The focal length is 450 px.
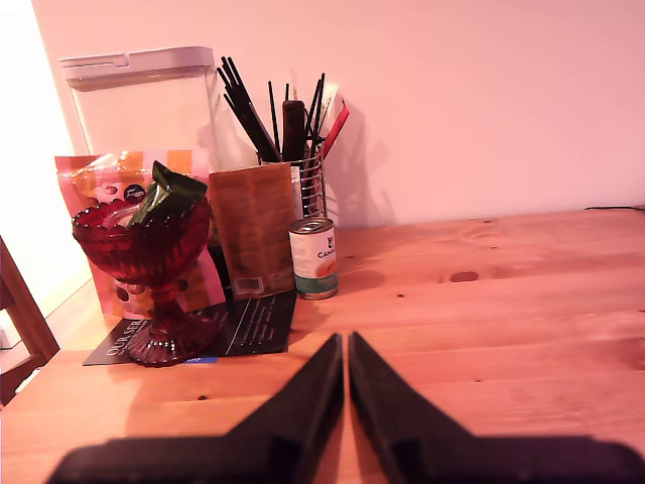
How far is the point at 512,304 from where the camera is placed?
19.85 inches

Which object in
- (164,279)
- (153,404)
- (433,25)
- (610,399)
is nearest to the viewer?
(610,399)

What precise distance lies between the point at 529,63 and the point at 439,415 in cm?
71.9

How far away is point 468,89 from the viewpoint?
697mm

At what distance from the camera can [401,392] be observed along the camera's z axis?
0.095 m

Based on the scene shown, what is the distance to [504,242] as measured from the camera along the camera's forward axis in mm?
673

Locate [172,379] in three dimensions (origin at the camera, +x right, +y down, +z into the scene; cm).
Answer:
(-15.2, 12.2, 43.4)

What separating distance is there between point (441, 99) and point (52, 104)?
0.623m

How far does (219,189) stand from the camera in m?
0.502

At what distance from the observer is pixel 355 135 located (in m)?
0.733

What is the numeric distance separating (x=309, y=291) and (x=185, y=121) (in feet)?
0.813

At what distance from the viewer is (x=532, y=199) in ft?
2.468

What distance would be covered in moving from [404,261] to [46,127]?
62.8 centimetres

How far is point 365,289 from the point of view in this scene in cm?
57.1

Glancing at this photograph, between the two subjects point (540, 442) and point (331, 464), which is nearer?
point (540, 442)

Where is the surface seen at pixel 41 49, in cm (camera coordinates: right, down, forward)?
(-45.4, -31.4, 71.0)

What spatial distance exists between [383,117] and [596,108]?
0.320 metres

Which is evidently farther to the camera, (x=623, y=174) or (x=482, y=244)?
(x=623, y=174)

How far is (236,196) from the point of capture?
0.511 metres

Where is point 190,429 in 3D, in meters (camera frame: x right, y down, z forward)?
(-0.115, 0.143, 0.368)

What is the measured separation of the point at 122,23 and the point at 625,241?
785 millimetres

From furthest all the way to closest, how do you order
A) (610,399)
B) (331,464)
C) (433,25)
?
1. (433,25)
2. (610,399)
3. (331,464)

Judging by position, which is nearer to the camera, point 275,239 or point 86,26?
point 275,239
